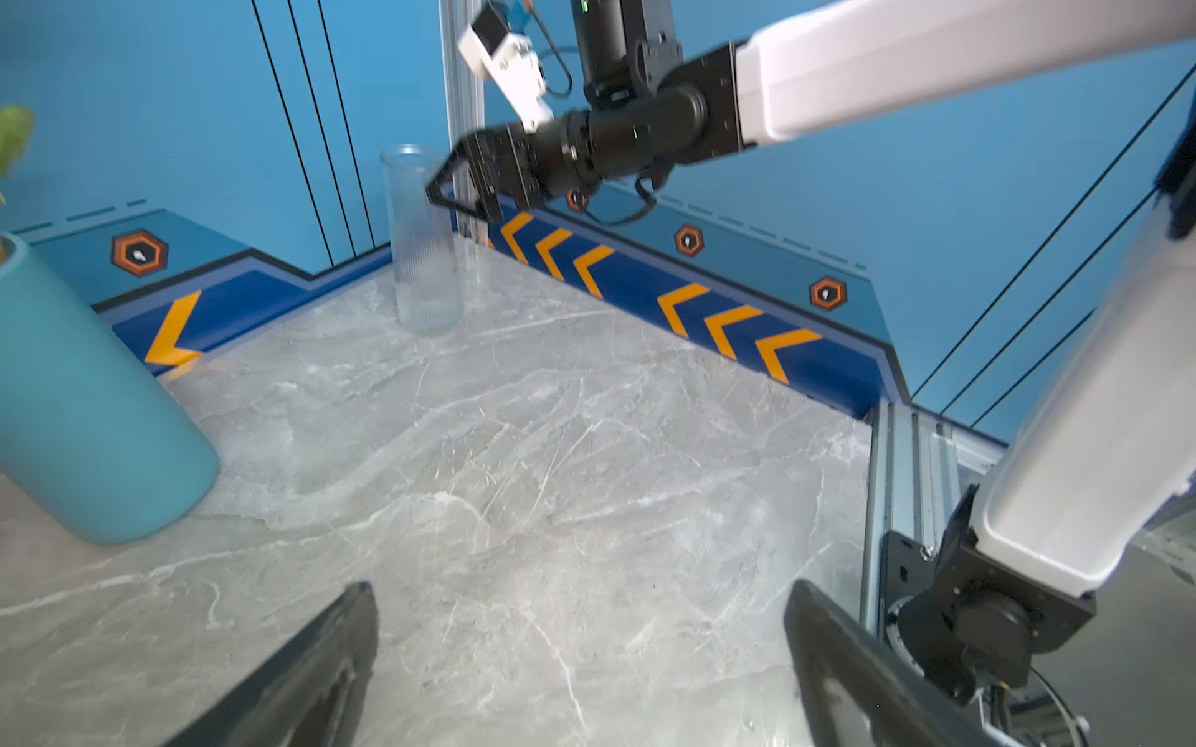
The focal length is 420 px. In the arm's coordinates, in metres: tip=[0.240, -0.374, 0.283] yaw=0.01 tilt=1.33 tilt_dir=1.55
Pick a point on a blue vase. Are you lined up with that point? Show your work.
Blue vase: pixel (106, 452)
Where the gripper would land, going straight down: below the image
Error right in the image ~ -0.314 m
Error up in the image ~ 0.151 m
Image right, in the arm's axes = (cos(yaw), sin(yaw)) = (cos(0.01), sin(0.01)) = (1.000, 0.010)
Image up, in the arm's axes = (-sin(yaw), cos(yaw)) = (-0.010, 1.000)
Move = error right * image right + error up * image up = -0.314 * (1.000, 0.010) + 0.151 * (-0.010, 1.000) = (-0.316, 0.148) m
New position = tip + move = (0.240, -0.374) + (-0.316, 0.148) = (-0.076, -0.226) m
Distance to move = sqrt((-0.316)**2 + 0.148**2) = 0.349 m
Lined up (within 0.02 m)? 0.349 >= 0.02, so no
